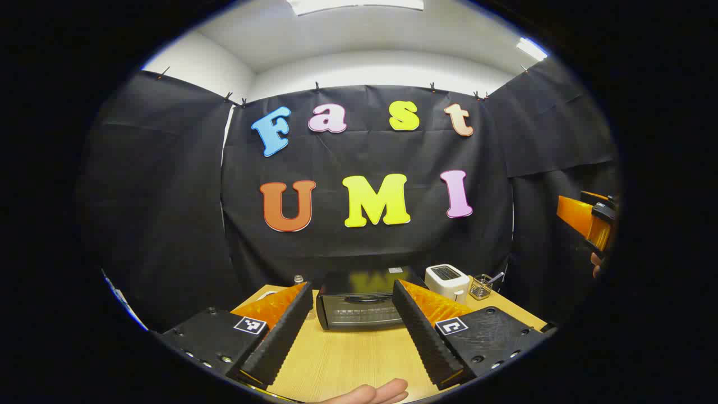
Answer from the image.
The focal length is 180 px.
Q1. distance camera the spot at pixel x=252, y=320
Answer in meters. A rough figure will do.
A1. 0.06 meters

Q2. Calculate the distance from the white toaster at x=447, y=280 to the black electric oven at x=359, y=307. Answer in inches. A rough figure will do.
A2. 12 inches

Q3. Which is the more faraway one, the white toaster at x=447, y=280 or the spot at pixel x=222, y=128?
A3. The spot at pixel x=222, y=128

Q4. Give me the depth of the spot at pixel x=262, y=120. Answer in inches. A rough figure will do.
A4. 34 inches

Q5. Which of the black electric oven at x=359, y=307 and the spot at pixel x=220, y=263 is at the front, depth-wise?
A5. The black electric oven at x=359, y=307

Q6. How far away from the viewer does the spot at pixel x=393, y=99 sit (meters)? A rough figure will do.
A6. 0.90 meters

